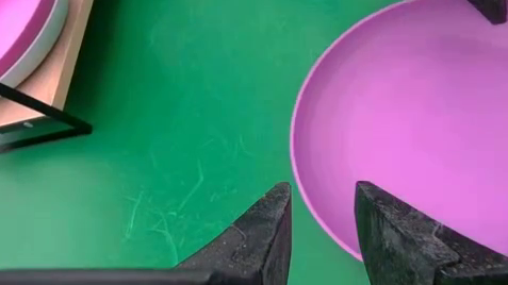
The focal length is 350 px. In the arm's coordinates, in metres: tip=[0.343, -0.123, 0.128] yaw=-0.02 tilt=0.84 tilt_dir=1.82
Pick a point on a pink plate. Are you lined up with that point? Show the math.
Pink plate: pixel (461, 111)
Going straight down, the gripper lands at: (367, 257)
Error right in the image ≈ 0.071 m
Error up in the image ≈ 0.088 m
Image right, in the arm's axes = (cos(yaw), sin(yaw)) = (cos(-0.02), sin(-0.02)) = (1.000, -0.020)
Image up, in the arm's axes = (-sin(yaw), cos(yaw)) = (0.020, 1.000)
Move = error right · image right + error up · image up = 0.071 · (1.000, -0.020) + 0.088 · (0.020, 1.000) = (0.073, 0.087) m
Goal = tip + move = (0.343, -0.123) + (0.073, 0.087) = (0.416, -0.036) m
Length of the move = √(0.073² + 0.087²) = 0.114 m
Lined up (within 0.02 m)? 0.114 ≥ 0.02, so no
